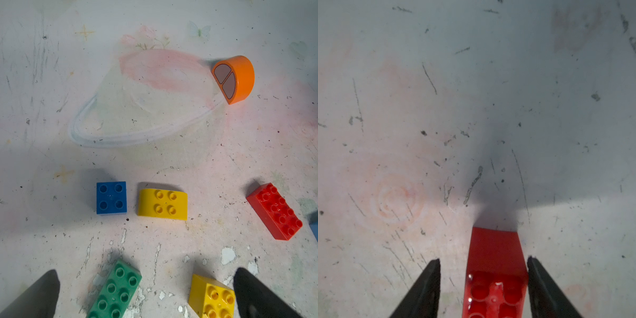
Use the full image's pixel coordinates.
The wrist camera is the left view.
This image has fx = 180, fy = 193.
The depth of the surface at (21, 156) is 22 cm.
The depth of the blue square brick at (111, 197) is 18 cm.
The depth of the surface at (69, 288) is 18 cm.
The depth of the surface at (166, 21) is 34 cm.
